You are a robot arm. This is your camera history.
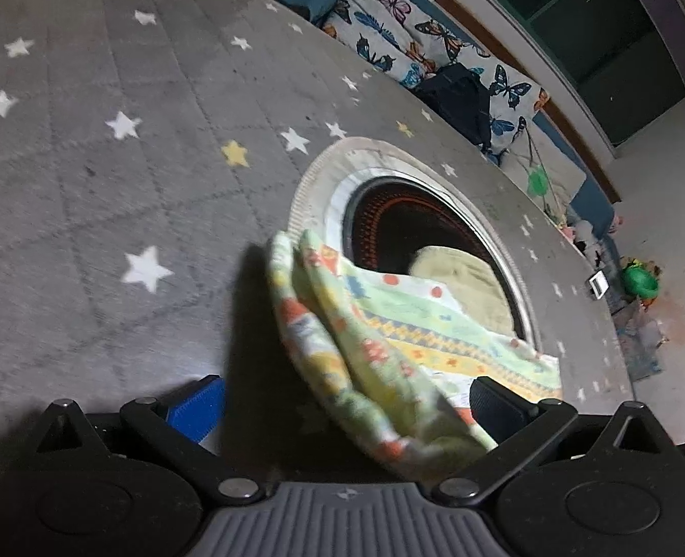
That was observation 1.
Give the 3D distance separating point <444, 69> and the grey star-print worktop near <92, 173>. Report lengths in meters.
1.652 m.
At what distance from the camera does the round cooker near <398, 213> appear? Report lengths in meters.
0.302 m.
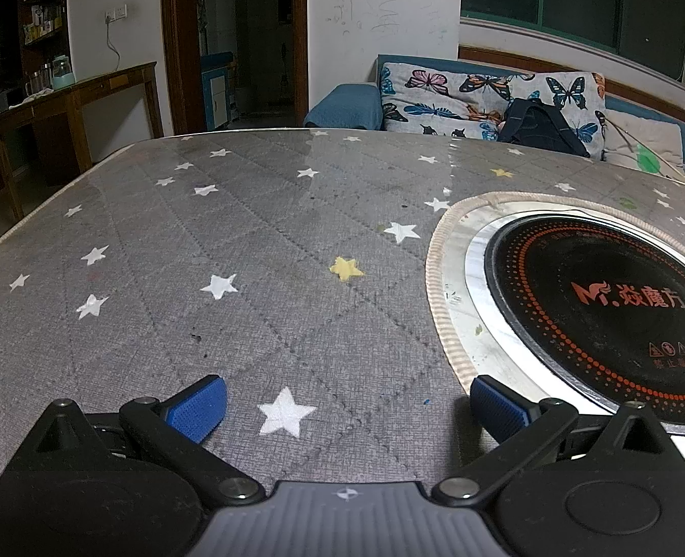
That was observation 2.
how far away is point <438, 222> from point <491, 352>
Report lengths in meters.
0.120 m.
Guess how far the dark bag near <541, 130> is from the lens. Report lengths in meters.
1.349 m.
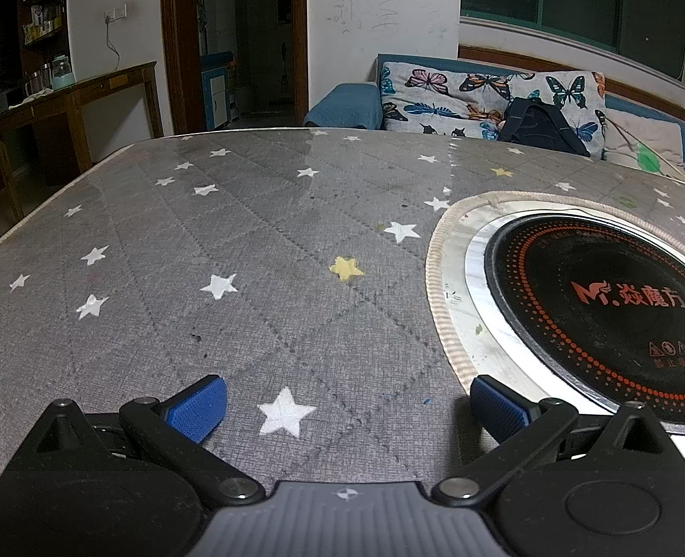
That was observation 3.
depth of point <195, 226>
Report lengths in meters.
0.244 m.
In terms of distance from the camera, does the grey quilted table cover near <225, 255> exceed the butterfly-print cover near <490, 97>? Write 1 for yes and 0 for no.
0
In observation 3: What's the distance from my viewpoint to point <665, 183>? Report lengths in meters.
0.412 m.
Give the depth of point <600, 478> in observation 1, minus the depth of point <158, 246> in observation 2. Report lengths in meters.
-0.171 m.
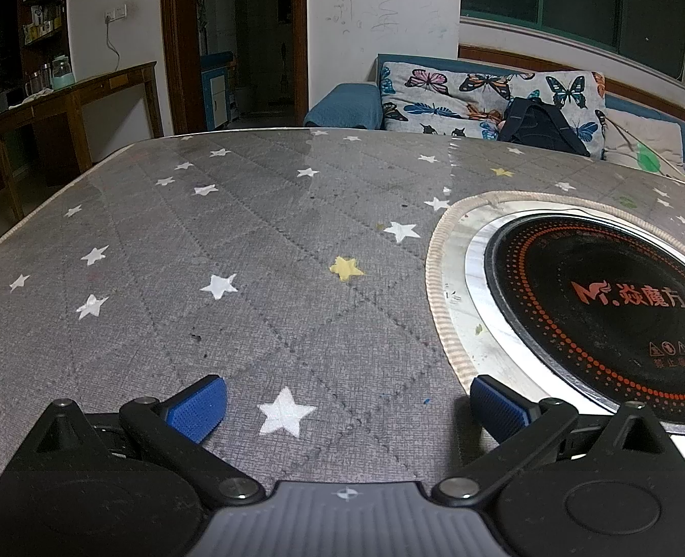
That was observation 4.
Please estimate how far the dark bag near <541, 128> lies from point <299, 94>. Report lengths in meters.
1.207 m.
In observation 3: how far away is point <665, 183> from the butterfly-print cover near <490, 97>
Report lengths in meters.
1.260 m.
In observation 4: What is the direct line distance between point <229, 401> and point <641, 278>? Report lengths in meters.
0.282 m.
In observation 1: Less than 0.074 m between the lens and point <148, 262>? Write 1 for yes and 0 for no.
0
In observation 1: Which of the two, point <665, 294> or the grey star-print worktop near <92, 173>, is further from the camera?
Point <665, 294>.
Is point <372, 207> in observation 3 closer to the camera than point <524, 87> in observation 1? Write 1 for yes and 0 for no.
1
